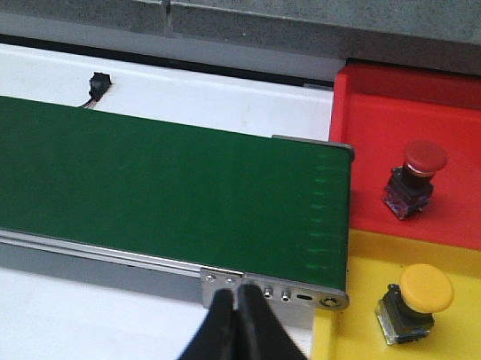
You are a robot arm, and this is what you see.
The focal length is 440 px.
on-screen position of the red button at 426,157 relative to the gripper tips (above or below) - Above.
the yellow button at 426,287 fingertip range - 244 millimeters.
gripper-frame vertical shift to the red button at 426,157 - 29 millimeters down.
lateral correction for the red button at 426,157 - 165 millimeters right.
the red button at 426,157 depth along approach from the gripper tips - 285 millimeters.
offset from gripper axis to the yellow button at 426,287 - 134 millimeters right, then 98 millimeters down.
